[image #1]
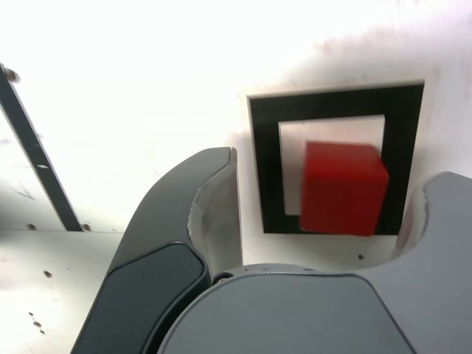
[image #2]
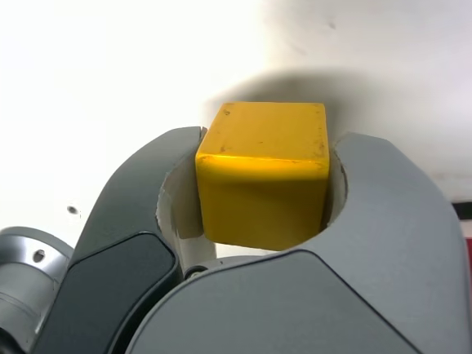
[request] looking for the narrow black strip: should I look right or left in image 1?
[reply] left
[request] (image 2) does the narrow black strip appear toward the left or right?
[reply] right
